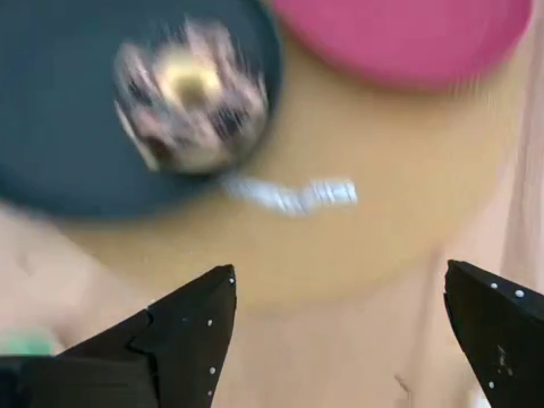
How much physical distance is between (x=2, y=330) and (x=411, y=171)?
0.252 meters

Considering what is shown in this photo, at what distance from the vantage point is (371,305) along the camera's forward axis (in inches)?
8.46

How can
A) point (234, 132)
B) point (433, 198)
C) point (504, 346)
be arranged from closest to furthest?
point (504, 346) → point (234, 132) → point (433, 198)

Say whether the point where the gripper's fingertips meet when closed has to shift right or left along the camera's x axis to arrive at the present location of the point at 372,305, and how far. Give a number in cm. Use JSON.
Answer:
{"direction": "right", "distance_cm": 4.1}

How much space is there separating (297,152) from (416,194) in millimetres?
82

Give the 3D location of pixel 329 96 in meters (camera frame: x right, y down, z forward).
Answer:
(0.039, -0.073, 0.247)

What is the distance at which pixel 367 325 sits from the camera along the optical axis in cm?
21.2

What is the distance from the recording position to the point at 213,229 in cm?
22.1

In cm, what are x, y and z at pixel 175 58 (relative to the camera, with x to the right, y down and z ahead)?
(-5.3, -8.1, 21.0)

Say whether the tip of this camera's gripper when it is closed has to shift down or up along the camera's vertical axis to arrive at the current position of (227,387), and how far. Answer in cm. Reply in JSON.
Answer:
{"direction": "down", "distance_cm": 7.9}

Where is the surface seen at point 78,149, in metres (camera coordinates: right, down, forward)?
(-0.110, -0.031, 0.220)

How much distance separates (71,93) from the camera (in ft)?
0.754

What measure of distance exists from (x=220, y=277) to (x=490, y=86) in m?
0.261

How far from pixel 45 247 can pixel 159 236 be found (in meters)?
0.062

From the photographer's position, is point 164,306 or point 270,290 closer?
point 164,306

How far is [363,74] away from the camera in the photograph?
0.233m

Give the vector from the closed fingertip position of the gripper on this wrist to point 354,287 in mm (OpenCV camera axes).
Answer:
(30, 30, 108)

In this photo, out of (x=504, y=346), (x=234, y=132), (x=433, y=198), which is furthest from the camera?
(x=433, y=198)

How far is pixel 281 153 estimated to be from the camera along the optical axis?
23.5 cm

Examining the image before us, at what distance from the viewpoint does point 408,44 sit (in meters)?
0.252

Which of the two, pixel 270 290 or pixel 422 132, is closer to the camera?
pixel 270 290

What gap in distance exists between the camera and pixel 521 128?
25.2 centimetres

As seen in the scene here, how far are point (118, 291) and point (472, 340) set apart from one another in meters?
0.184

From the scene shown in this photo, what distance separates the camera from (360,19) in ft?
0.841

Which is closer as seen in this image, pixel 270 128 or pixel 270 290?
pixel 270 290

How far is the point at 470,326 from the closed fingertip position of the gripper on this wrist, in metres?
0.038
